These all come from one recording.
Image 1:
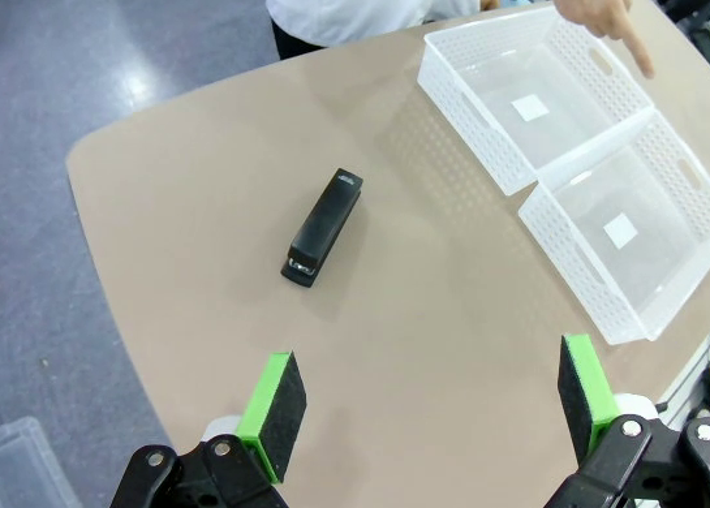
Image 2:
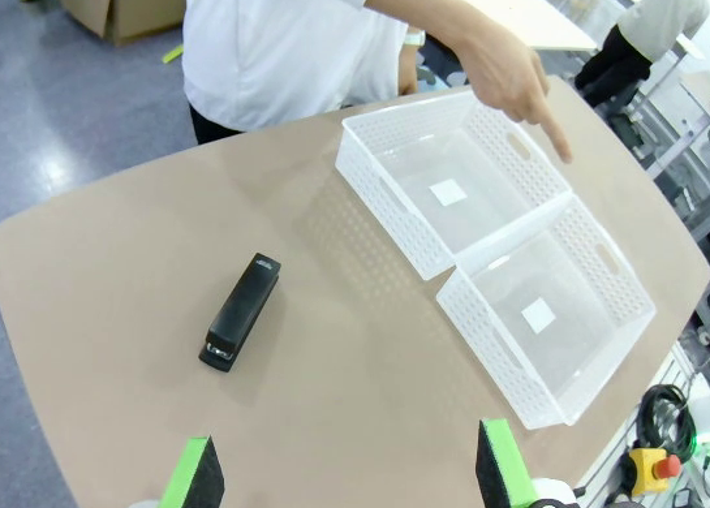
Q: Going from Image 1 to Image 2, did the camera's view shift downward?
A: no
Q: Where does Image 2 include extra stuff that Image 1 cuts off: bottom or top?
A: top
